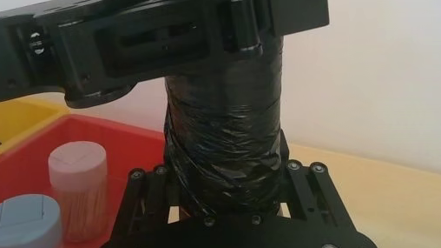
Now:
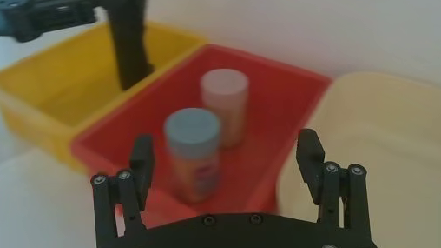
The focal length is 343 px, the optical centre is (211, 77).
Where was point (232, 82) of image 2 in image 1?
[84, 157]
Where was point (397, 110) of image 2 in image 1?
hidden
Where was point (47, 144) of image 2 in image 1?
out of view
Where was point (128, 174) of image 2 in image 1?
on the gripper
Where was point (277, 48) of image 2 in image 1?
[147, 115]
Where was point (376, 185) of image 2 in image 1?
out of view
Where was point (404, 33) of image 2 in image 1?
hidden
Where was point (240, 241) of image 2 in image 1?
on the gripper
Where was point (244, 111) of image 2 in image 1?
[103, 191]
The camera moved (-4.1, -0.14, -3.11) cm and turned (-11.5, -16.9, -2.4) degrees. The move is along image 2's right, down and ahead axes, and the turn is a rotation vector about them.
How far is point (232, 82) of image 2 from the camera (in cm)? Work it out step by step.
Same point in image 1: (84, 157)
Lens distortion: small
Corrected for the turn = (84, 157) rotated by (11.5, 16.9, 2.4) degrees = (191, 81)
Disparity in x = 191 - 232 = -41 px
Pixels from centre = 191 - 211 = -20 px
Depth = (focal length * move right - pixels from centre * move ahead) / disparity = (343 * (-4.1) - (-20) * (-3.11)) / (-41) = (-1406.3 - 62.2) / (-41) = -1468.5 / (-41) = 35.8 cm
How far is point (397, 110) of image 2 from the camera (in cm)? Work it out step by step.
Same point in image 1: hidden, so can't triangulate
Depth by eye: about 38.2 cm
